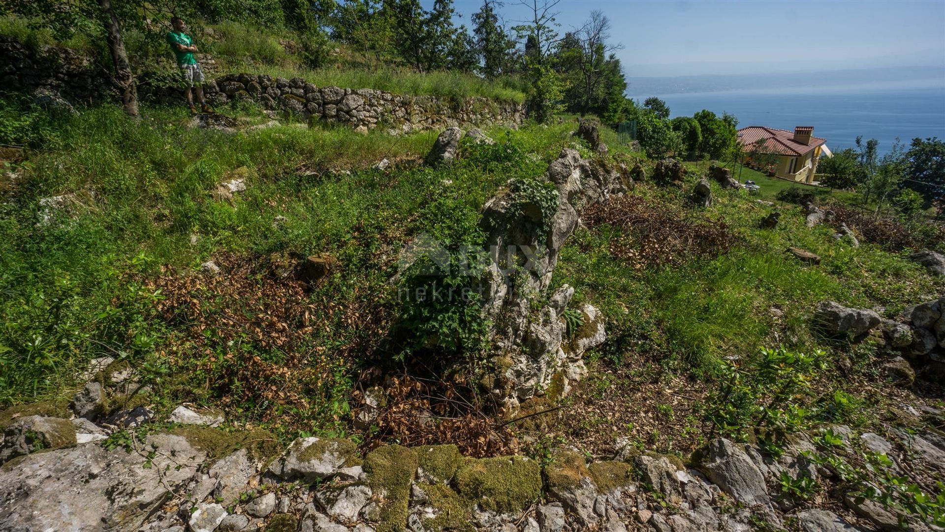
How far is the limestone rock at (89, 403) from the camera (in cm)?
281.8
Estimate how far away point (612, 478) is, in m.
2.953
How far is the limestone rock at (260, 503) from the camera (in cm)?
235.7
